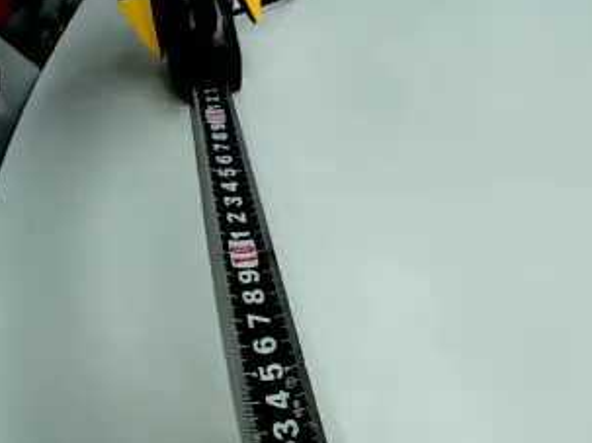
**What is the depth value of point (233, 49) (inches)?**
9.6 inches.

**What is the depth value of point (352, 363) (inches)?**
5.7 inches.

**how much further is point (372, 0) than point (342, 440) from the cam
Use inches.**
8.2 inches.

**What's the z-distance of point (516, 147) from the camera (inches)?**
8.2 inches.

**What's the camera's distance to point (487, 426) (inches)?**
4.9 inches.

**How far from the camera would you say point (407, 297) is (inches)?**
6.2 inches.

